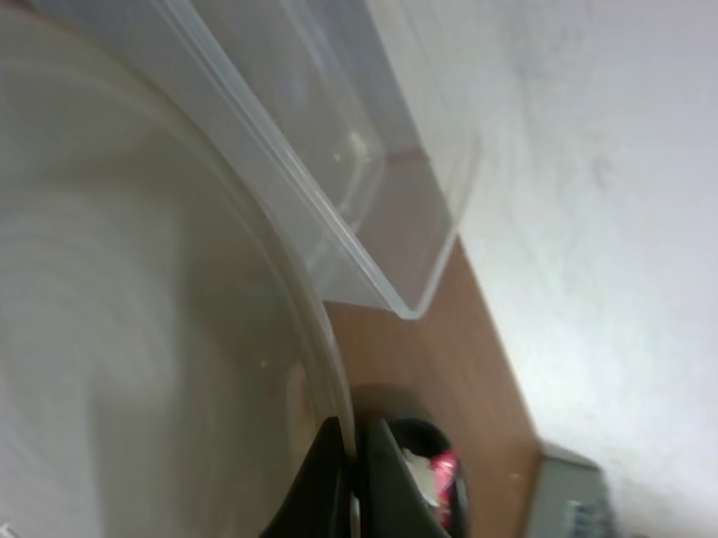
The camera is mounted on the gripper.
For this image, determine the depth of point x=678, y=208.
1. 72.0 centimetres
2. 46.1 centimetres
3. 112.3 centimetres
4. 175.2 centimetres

2

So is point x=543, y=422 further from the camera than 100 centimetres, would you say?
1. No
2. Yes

1

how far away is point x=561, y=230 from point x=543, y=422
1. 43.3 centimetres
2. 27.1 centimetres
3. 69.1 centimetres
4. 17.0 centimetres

1

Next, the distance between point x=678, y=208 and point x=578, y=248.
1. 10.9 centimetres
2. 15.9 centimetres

1

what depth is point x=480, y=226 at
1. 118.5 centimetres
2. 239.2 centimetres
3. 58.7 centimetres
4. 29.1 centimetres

3

